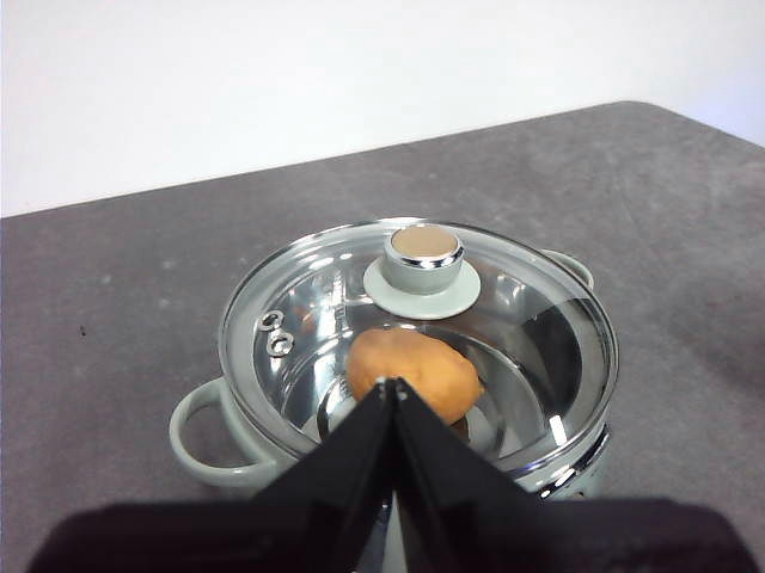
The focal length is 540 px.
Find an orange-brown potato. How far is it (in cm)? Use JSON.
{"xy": [445, 379], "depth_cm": 31.9}
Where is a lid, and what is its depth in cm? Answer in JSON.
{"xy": [534, 333], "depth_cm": 39.5}
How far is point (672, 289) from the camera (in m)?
0.601
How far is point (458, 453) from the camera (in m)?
0.092
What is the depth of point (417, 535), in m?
0.092
